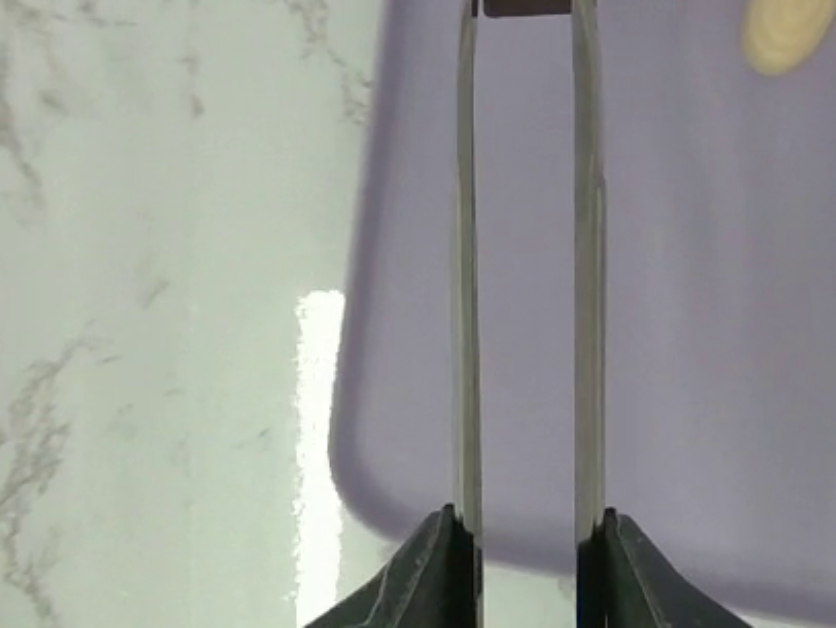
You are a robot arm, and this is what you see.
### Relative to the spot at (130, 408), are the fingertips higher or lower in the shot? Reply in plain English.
The fingertips are lower in the shot.

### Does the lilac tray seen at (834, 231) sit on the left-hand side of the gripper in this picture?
no

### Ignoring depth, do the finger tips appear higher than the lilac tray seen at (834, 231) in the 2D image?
No.

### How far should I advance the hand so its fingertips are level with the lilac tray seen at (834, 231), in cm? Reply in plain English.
The remaining forward travel before the fingers are even with the lilac tray seen at (834, 231) is 13.5cm.

